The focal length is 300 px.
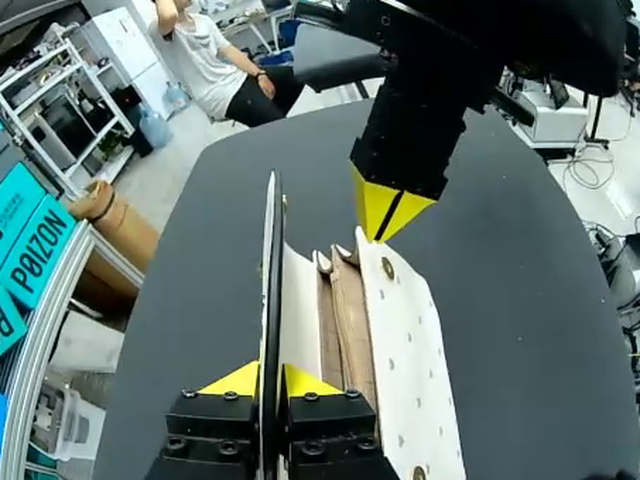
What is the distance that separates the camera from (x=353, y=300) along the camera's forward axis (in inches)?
7.11

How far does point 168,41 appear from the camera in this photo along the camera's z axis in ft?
3.76

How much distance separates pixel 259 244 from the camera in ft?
1.40

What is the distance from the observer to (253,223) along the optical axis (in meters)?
0.46

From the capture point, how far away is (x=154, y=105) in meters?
3.27

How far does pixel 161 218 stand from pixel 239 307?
2018mm

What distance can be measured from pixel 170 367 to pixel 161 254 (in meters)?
0.23

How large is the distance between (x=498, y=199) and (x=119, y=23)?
14.767ft

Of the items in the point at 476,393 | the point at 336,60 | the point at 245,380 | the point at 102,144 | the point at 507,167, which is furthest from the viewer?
the point at 102,144

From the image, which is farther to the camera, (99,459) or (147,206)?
(147,206)

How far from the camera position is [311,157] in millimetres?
534

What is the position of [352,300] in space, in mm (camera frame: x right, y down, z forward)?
(20, 36, 180)

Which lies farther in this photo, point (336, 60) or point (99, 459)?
point (336, 60)

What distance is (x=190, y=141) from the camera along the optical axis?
2.81m

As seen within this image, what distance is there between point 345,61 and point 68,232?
42.17 inches

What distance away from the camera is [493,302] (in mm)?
283

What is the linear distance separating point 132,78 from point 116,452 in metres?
4.05

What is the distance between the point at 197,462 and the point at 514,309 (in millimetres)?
325

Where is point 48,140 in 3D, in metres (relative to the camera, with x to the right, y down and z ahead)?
(-2.391, -0.991, 1.765)

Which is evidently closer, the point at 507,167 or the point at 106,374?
the point at 507,167

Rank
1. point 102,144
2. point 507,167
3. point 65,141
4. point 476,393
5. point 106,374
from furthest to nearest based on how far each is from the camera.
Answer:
point 102,144 > point 65,141 > point 106,374 > point 507,167 > point 476,393

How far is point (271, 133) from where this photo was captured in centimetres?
63.8

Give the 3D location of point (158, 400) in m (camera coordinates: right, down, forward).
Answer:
(-0.197, 0.203, 0.297)
